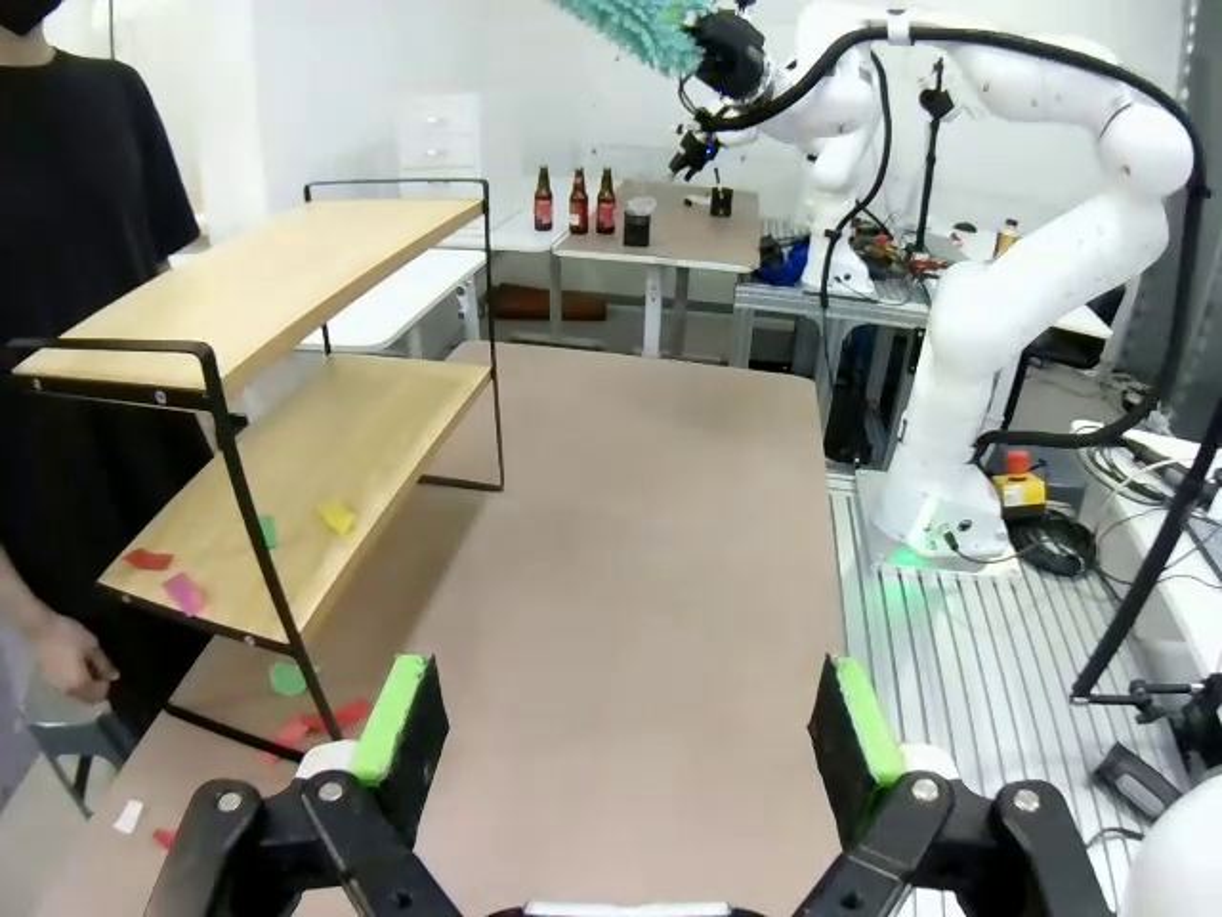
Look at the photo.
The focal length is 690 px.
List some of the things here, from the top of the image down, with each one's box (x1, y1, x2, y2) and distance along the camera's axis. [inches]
brown glass bottle: [535, 166, 554, 231], 80.2 in
brown glass bottle: [596, 168, 617, 235], 82.5 in
brown glass bottle: [569, 168, 590, 235], 80.9 in
wooden two-tier shelf: [8, 183, 504, 739], 27.8 in
dark cup: [710, 187, 733, 218], 91.2 in
dark cup: [622, 210, 651, 246], 78.5 in
yellow paper scrap: [319, 502, 357, 535], 19.7 in
red paper scrap: [124, 548, 174, 571], 17.4 in
red paper scrap: [162, 573, 206, 617], 16.6 in
green paper scrap: [269, 661, 307, 697], 21.9 in
gray stool: [21, 674, 136, 818], 32.9 in
red paper scrap: [302, 699, 372, 734], 21.3 in
red paper scrap: [265, 716, 311, 764], 20.2 in
white paper scrap: [113, 800, 145, 835], 16.2 in

